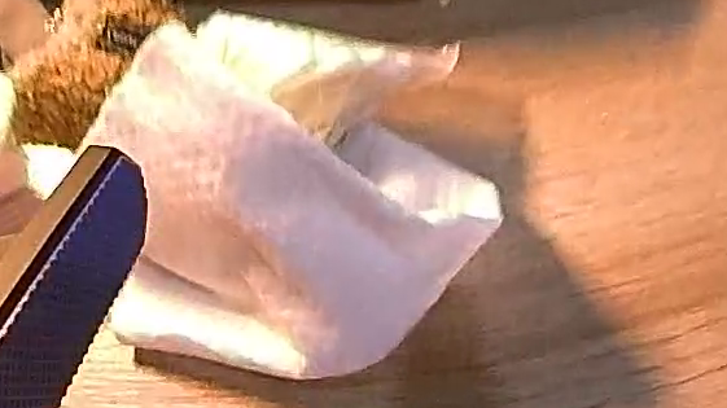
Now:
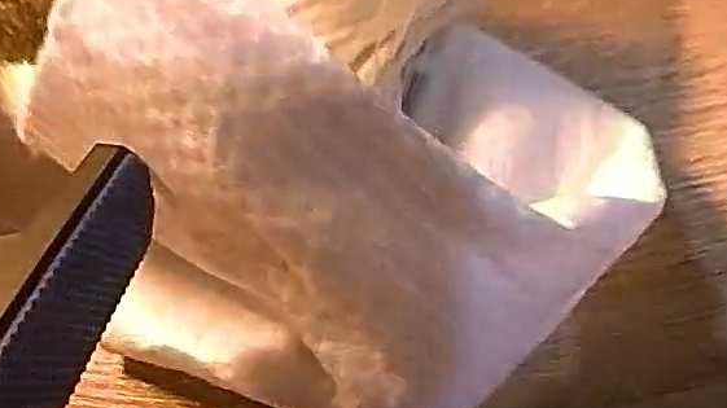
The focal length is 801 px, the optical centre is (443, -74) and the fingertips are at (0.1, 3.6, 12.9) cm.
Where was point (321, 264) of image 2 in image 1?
[287, 255]
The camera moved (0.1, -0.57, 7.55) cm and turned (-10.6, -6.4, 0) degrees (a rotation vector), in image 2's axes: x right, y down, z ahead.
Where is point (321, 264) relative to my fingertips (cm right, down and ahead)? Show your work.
Same point in image 1: (287, 255)
Lens distortion: noticeable, but triangulation still works here
With the camera's turn undone = (287, 255) rotated by (10.6, 6.4, 0) degrees = (384, 89)
Shift in y = 89 - 264 = -175 px
Pixels from centre = 89 - (-74) = 163 px
Depth = (focal length × move down - pixels from centre × move ahead) / shift = (801 × (-0.57) - 163 × 7.55) / (-175) = (-456.57 - 1230.65) / (-175) = -1687.22 / (-175) = 9.6 cm
Right of the camera ≈ -1.6 cm
Down from the camera ≈ 4.4 cm
From the fingertips = (right, down, depth) - fingertips = (-1.6, 4.4, 9.6) - (0.1, 3.6, 12.9) = (-1.7, 0.8, -3.3) cm
If I closed now, would that point be between the fingertips? maybe
